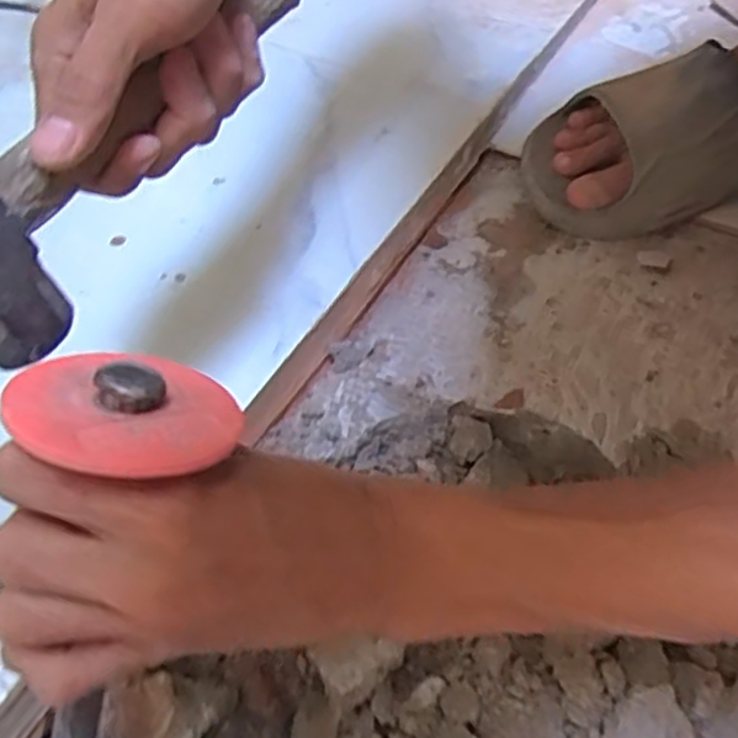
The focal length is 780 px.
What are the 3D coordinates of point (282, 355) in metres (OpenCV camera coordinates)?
(-0.050, -0.009, 0.456)

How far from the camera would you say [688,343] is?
0.494 meters

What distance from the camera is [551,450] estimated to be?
477mm

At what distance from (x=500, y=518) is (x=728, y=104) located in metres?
0.376

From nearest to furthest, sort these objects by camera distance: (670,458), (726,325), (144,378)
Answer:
(144,378)
(670,458)
(726,325)

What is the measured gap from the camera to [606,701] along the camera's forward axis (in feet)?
1.225

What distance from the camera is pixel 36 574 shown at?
257 mm

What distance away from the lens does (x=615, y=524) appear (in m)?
0.266

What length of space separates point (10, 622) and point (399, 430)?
257 mm

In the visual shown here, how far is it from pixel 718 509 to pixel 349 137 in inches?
16.13

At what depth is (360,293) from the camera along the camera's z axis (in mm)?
503

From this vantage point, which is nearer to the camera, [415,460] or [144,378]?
[144,378]

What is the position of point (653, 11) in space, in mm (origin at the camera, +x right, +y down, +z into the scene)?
(268, -336, 701)

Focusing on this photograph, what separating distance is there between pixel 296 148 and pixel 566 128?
0.667 feet

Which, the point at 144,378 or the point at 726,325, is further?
the point at 726,325

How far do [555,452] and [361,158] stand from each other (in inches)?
9.85

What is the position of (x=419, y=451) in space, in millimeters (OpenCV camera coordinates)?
(30, 48, 470)

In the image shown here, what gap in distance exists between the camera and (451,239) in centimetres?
55.7

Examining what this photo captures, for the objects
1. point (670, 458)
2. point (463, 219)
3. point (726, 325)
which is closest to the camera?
point (670, 458)

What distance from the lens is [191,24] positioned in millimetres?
294

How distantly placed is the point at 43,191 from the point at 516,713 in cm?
31.4

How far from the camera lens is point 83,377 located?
269 millimetres
